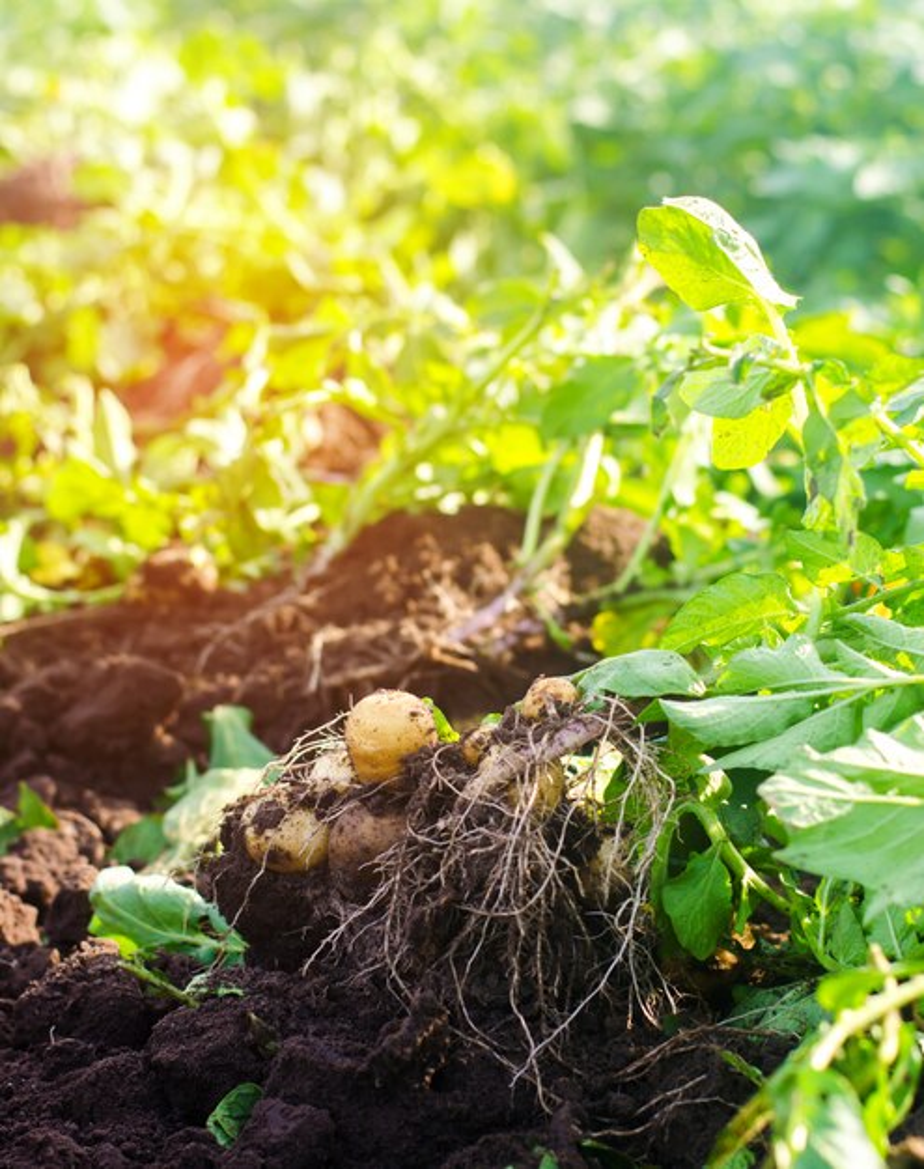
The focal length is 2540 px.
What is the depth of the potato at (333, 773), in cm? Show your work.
Edge pixels: (307, 777), (354, 777)
True size ~ 2.1 cm
Size in pixels = 354 - 307 = 47 px
Depth = focal length * true size / size in pixels = 2540 * 2.1 / 47 = 113.5 cm
